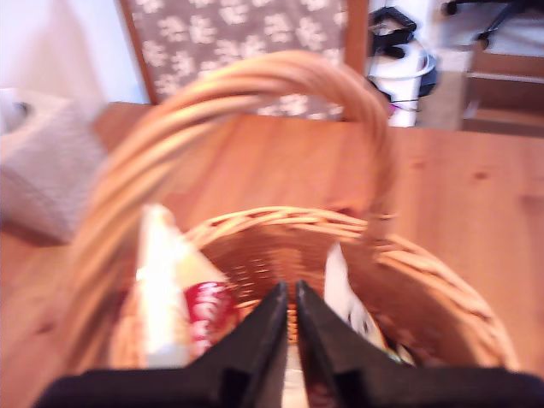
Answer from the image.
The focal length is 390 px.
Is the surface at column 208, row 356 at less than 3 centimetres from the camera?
No

